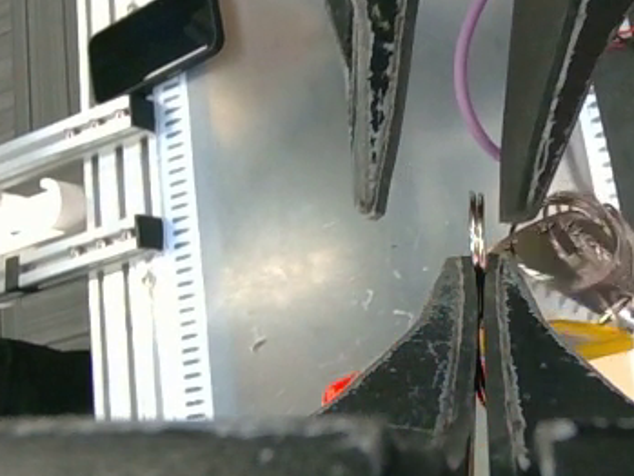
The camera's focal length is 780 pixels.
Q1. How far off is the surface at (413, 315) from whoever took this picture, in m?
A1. I'd estimate 0.571 m.

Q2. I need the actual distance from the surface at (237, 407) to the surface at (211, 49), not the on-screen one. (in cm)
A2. 29.8 cm

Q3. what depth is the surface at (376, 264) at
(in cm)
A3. 59.3 cm.

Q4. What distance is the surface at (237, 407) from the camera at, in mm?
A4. 652 mm or so.

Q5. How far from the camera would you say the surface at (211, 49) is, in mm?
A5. I'd say 696 mm.

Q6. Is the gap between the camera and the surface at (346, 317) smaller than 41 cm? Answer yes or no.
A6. no

